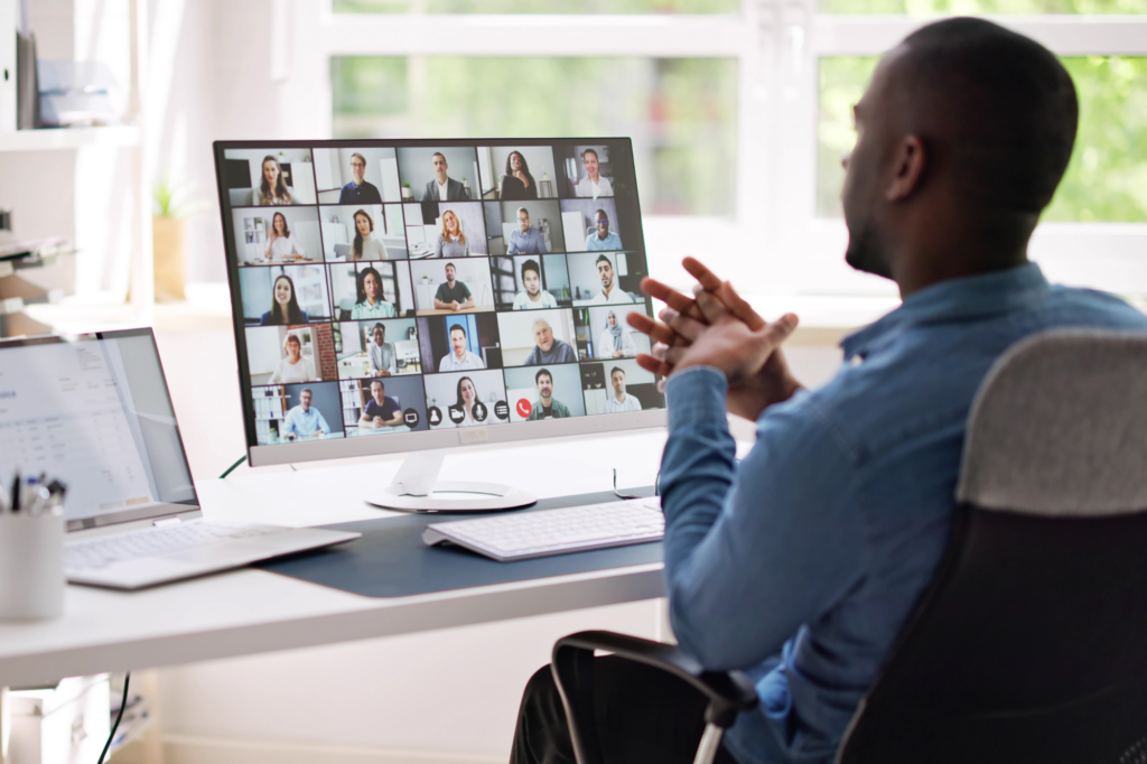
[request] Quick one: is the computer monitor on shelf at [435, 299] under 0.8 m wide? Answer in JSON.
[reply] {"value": true}
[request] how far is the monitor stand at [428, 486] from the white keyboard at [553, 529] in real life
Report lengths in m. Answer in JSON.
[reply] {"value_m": 0.25}
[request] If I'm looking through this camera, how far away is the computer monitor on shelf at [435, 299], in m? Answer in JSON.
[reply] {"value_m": 2.14}
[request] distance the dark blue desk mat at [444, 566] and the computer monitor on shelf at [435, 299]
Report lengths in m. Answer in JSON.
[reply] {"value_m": 0.39}
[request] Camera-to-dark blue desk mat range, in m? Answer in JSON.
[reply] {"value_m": 1.90}
